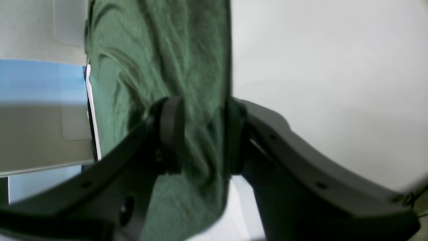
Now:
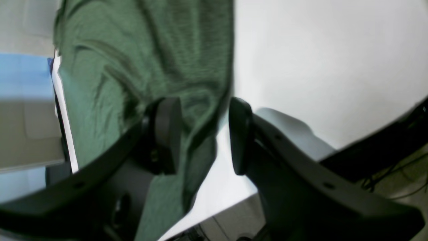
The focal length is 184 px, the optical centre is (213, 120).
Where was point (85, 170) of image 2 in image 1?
on the gripper
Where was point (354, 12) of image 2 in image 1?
out of view
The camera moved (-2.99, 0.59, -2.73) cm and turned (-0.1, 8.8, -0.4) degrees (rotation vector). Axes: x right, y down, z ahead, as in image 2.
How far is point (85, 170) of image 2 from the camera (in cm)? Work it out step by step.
Same point in image 1: it moves with the camera, so can't triangulate
Estimated depth ~ 6.2 cm
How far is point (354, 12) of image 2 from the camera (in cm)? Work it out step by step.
Same point in image 1: out of view, so can't triangulate
Estimated depth ~ 9.1 cm
